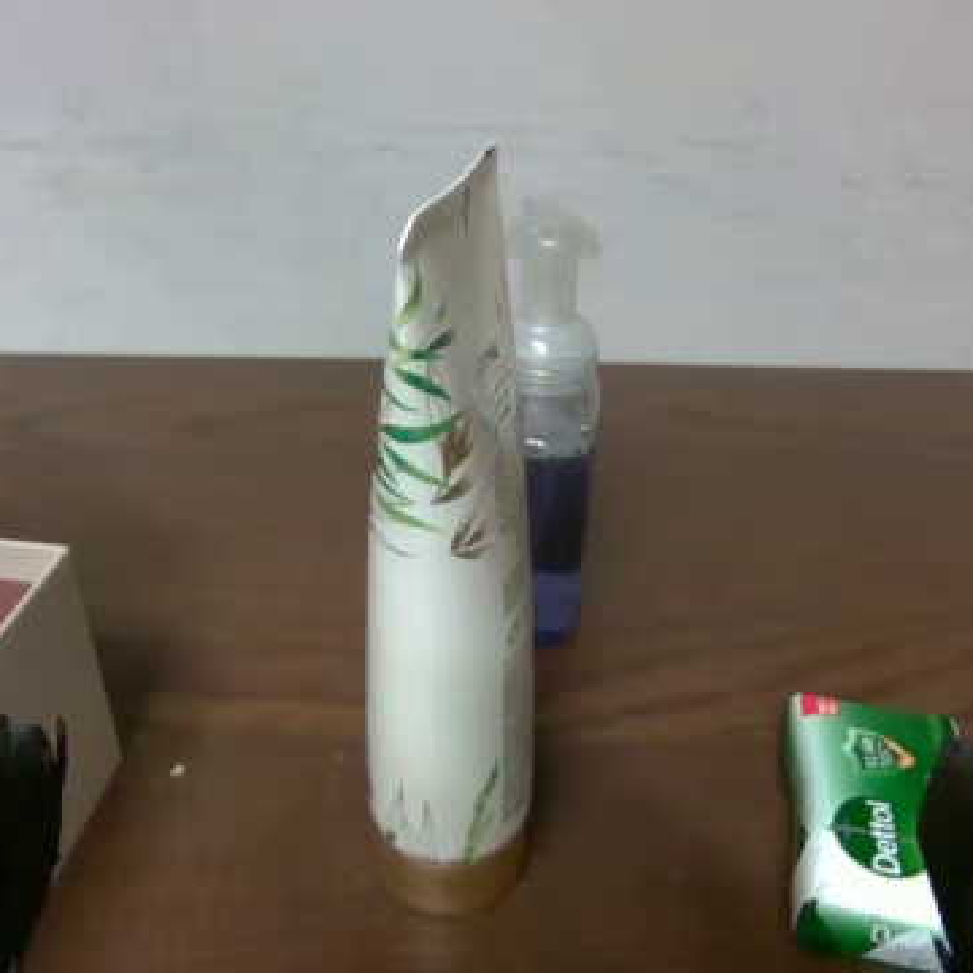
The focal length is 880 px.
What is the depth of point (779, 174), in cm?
55.7
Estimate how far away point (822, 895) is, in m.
0.248
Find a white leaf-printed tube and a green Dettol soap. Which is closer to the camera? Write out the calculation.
White leaf-printed tube: at (450, 555), depth ≈ 20.1 cm
Green Dettol soap: at (863, 747), depth ≈ 29.0 cm
Compare the depths: 20.1 < 29.0
Closer: white leaf-printed tube
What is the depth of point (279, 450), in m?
0.498
